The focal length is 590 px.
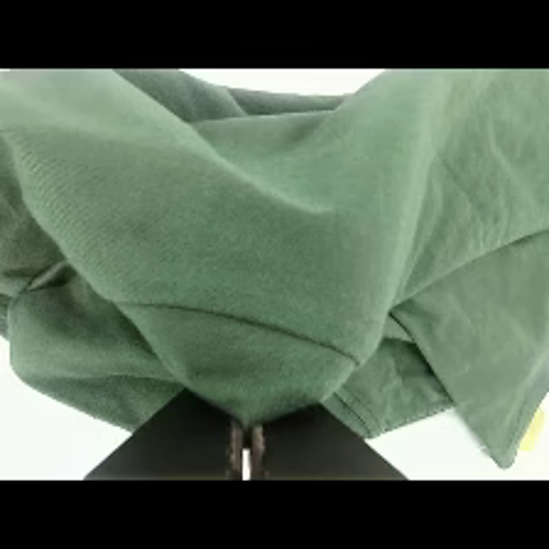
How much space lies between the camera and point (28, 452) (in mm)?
220

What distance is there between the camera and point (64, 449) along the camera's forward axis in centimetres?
22.7

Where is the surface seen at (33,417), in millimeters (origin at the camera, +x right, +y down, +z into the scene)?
(-83, 50, 218)

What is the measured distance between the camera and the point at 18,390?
0.213 meters

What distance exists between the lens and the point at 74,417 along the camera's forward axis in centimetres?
22.7

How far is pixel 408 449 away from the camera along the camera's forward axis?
0.361 metres

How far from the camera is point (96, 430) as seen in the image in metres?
0.233

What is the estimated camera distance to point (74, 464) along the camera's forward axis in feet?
0.756

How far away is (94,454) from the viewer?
23.5 centimetres

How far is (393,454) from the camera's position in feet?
1.160
